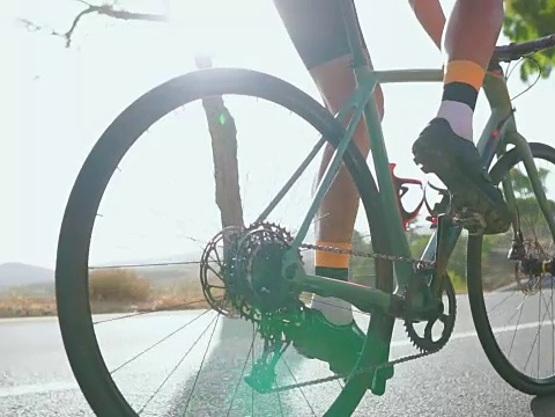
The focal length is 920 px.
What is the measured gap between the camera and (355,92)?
2.37 metres

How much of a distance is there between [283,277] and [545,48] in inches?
54.0

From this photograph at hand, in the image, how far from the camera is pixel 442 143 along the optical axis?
7.32ft

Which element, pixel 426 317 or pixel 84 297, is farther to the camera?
pixel 426 317

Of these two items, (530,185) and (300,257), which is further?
(530,185)

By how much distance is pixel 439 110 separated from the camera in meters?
2.35

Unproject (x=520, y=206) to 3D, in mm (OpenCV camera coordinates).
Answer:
(853, -6, 3264)

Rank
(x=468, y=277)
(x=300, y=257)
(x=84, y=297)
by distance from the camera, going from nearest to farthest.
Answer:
(x=84, y=297), (x=300, y=257), (x=468, y=277)

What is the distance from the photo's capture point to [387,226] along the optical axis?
2376mm

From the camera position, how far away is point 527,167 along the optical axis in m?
3.22

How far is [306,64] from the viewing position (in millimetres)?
2636

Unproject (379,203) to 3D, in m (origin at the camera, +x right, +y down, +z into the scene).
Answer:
(0.26, -0.01, 2.37)

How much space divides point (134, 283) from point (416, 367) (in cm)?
189

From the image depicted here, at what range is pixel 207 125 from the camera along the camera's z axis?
200cm

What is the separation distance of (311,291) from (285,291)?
11cm

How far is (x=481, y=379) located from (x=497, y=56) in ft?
3.91

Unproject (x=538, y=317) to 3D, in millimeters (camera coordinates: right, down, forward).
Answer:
(1019, 428, 3644)

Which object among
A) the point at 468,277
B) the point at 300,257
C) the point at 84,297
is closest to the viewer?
the point at 84,297

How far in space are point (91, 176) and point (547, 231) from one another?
2.15 metres

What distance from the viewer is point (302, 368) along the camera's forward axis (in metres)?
2.31

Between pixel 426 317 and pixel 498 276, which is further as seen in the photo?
pixel 498 276

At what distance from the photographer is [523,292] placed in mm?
3346

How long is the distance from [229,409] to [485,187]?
87cm
